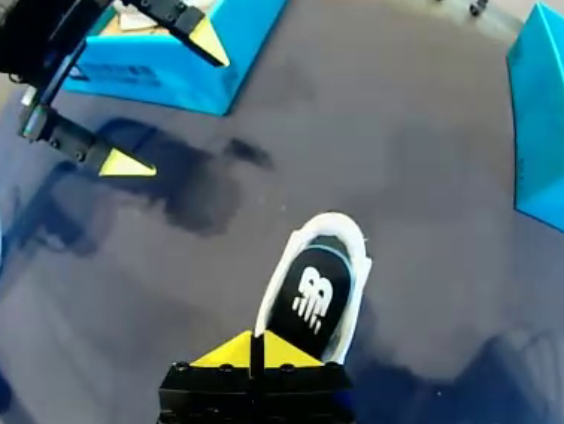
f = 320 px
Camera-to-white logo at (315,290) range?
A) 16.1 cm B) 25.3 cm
B

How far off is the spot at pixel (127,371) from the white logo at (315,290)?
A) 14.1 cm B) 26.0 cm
B

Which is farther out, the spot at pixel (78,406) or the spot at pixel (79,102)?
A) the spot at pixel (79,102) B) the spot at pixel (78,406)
A

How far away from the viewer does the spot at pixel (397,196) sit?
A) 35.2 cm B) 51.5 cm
A

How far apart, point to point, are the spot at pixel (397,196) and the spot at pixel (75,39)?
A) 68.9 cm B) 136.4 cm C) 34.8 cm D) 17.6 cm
C

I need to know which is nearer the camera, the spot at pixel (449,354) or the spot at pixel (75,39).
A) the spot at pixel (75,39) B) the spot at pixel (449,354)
A

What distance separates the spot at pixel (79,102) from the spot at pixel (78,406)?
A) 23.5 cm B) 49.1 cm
B

